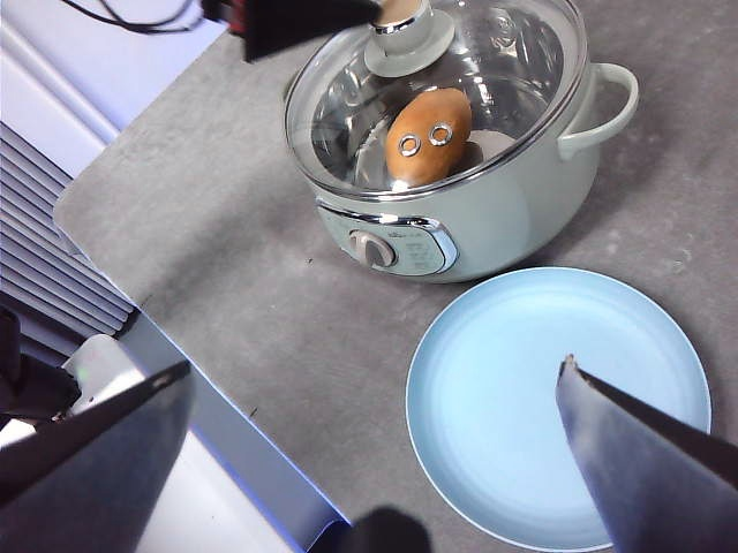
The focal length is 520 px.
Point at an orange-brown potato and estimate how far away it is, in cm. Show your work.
Pixel: (446, 106)
Opposite edges: (388, 137), (467, 137)
Apparent span = 467 − 388 = 79 px
Physical span ≈ 6.7 cm
Depth = focal length × physical span / apparent span = 520 × 6.7 / 79 = 44.1 cm
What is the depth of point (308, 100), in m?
0.461
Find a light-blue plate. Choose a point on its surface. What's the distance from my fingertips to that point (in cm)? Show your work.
Where the fingertips would meet: at (377, 375), depth ≈ 13.4 cm
Light-blue plate: at (488, 437), depth ≈ 38.1 cm
Ahead = object depth − fingertip depth = 38.1 − 13.4 = 24.7 cm
Right of the fingertips ≈ 8.1 cm
Down from the fingertips ≈ 9.3 cm
Straight-line distance = √(ahead² + right² + down²) = √(24.7² + 8.1² + 9.3²) = 27.6 cm
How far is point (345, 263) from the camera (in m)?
0.519
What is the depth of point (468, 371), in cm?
41.1
